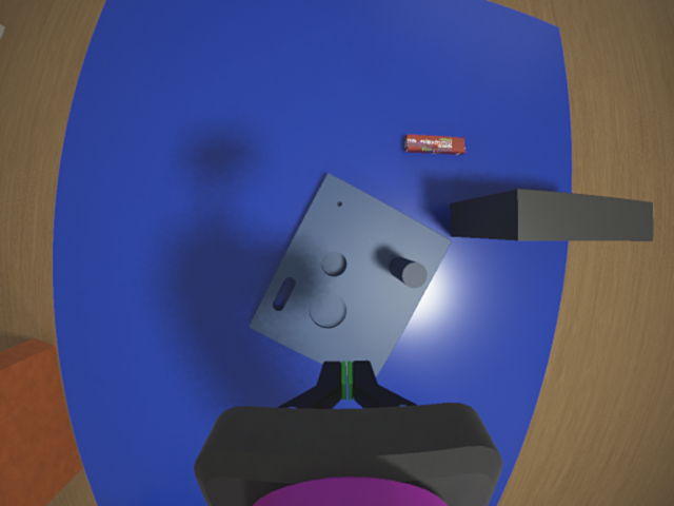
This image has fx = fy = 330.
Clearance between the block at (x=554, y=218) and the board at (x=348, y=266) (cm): 0.5
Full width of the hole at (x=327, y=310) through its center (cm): 3.3
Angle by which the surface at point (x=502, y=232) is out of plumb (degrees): 0
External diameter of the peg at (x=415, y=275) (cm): 1.9
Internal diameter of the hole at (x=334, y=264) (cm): 2.2
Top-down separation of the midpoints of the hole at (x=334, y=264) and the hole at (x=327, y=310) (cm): 4.2
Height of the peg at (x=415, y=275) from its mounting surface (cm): 5.5
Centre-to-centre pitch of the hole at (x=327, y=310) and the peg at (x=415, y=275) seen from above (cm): 7.4
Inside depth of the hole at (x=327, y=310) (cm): 0.5
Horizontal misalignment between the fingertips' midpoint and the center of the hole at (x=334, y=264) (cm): 3.9
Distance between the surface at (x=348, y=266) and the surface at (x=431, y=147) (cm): 13.3
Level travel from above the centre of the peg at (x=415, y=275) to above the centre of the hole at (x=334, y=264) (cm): 5.8
